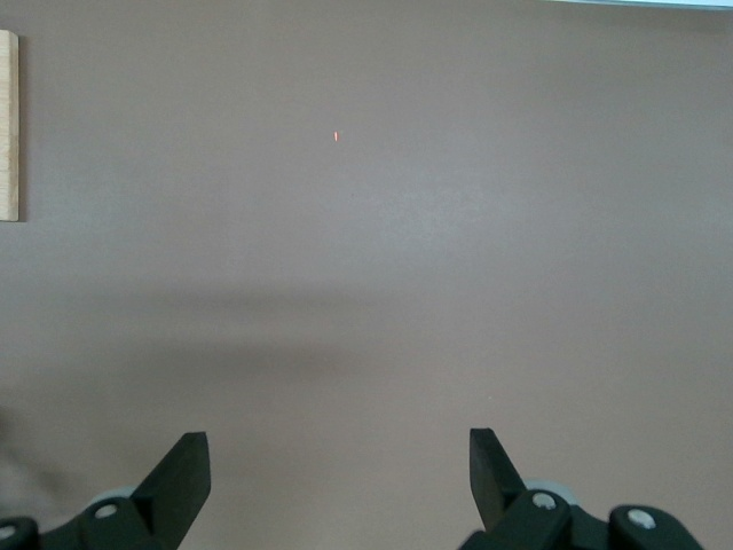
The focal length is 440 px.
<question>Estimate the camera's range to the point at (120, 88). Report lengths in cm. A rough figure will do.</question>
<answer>57 cm</answer>
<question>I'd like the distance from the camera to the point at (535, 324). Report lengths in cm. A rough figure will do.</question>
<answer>60 cm</answer>
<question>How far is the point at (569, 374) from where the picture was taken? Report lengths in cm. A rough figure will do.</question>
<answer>60 cm</answer>
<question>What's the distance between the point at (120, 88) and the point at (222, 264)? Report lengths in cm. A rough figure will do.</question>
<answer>26 cm</answer>
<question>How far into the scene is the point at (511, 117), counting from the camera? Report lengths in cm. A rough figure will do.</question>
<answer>58 cm</answer>
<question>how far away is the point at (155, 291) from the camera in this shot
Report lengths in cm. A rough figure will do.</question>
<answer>59 cm</answer>
